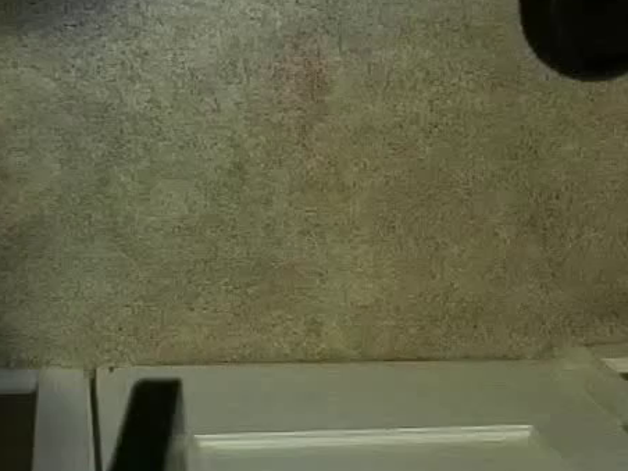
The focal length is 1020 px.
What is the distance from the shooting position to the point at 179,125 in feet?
3.990

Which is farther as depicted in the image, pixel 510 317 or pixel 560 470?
pixel 510 317

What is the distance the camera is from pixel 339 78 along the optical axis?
1243 mm

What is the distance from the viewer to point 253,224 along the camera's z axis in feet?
4.153

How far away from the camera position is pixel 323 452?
110.9 cm

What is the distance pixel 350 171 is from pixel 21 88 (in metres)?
0.405

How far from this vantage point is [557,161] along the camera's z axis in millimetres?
1328

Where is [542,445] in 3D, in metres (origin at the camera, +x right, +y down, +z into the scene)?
(0.258, 0.238, 1.154)

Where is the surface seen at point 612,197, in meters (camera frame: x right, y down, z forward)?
(0.388, -0.047, 1.357)

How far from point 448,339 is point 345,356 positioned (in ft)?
0.463

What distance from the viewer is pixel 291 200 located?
1.269m

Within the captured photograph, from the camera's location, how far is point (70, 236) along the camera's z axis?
1.222 meters

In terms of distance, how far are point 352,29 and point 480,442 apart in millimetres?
506

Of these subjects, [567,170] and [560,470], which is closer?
[560,470]

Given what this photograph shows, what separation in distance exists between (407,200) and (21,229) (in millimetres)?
478

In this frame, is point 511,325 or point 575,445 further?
point 511,325

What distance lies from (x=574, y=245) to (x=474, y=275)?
0.461 ft

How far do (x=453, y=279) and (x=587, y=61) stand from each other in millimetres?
316

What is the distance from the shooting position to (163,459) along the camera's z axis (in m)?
0.130

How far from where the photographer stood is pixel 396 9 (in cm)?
123.7

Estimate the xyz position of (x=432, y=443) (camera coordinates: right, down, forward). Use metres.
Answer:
(0.134, 0.236, 1.147)
